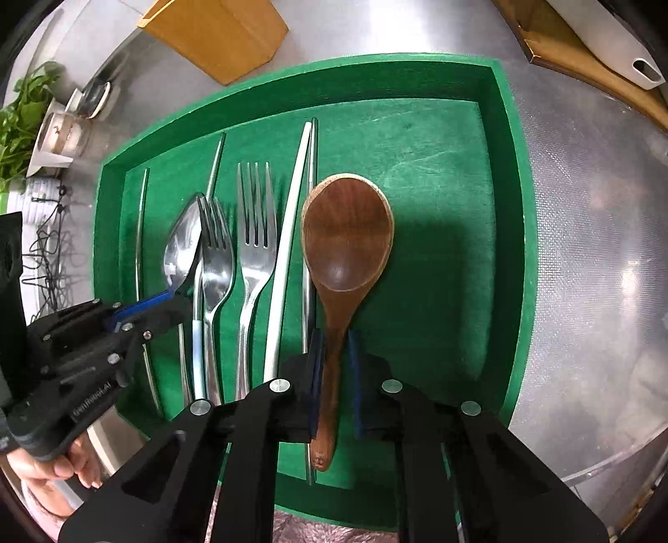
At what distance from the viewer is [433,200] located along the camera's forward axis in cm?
11.5

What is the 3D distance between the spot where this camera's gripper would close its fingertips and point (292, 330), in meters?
0.03

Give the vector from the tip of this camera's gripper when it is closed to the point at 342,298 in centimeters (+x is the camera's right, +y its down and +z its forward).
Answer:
(0.3, -2.5, -1.1)

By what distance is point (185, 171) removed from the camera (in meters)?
0.16

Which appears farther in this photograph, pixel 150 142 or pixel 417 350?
pixel 150 142

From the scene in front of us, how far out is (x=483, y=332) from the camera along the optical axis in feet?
0.36

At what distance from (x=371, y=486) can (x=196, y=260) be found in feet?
0.62

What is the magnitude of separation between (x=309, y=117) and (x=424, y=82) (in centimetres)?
6.8

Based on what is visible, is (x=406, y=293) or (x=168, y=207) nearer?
(x=406, y=293)

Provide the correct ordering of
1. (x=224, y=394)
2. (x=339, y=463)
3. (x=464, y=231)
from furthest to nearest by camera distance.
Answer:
(x=224, y=394), (x=339, y=463), (x=464, y=231)

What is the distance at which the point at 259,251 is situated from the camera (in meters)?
0.14

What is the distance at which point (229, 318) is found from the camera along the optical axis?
150 millimetres

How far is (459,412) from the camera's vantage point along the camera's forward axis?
2.46 inches

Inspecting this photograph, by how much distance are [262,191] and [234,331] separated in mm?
86

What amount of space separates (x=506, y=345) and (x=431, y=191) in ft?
0.26

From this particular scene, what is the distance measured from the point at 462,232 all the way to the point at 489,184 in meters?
0.03

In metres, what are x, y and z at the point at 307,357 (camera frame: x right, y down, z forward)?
(-0.010, 0.032, 0.097)

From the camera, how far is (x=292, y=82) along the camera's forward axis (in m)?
0.10

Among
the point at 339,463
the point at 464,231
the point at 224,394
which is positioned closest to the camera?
the point at 464,231

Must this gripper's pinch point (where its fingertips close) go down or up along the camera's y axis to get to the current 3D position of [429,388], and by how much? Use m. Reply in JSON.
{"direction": "down", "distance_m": 0.023}

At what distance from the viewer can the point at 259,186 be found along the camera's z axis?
13.9cm

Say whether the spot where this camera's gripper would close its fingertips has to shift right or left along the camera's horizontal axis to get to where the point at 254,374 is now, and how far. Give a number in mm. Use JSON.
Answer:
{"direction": "left", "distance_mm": 50}

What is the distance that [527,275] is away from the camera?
3.04 inches

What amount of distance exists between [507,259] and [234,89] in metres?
0.16

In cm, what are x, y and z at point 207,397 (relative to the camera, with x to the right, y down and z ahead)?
(-9.1, 8.9, 15.5)

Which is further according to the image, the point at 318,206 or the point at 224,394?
the point at 224,394

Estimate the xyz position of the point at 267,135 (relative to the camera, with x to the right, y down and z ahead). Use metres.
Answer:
(-0.040, -0.084, 0.137)
